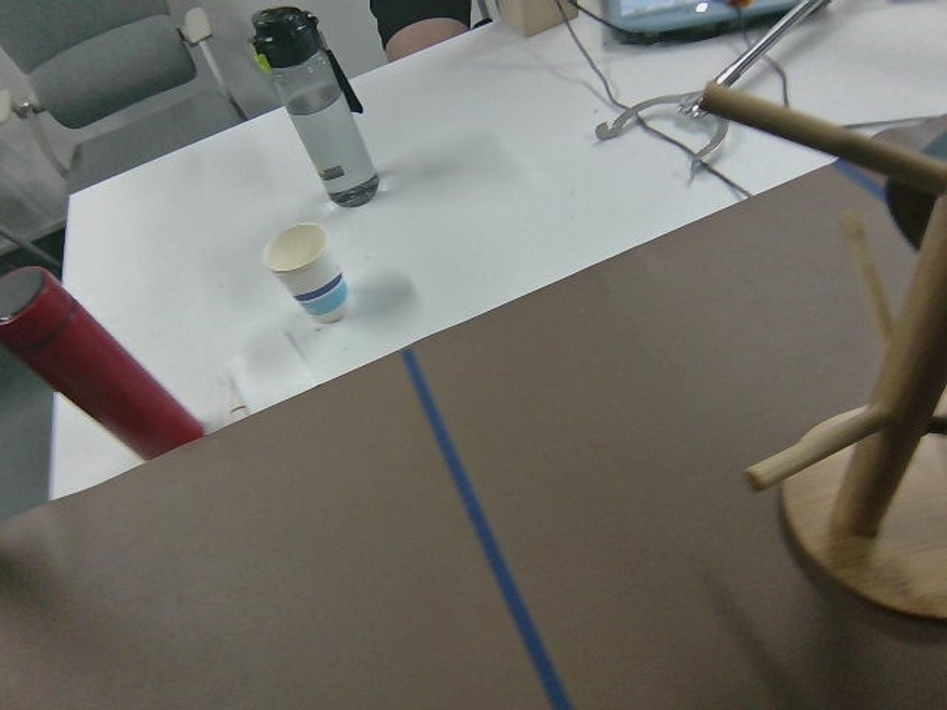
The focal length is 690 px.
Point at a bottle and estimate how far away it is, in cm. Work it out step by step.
Pixel: (323, 110)
Endpoints: (291, 117), (344, 91)
Size in pixels = √((344 − 291)² + (117 − 91)²) = 59 px
Real size ≈ 6.7 cm
Depth = focal length × real size ÷ size in pixels = 690 × 6.7 ÷ 59 = 78.4 cm
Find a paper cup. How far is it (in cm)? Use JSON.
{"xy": [308, 268], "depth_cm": 70.1}
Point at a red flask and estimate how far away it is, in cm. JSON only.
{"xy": [83, 363], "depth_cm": 54.7}
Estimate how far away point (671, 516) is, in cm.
42.0
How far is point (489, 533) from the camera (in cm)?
44.1
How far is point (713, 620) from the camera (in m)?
0.378
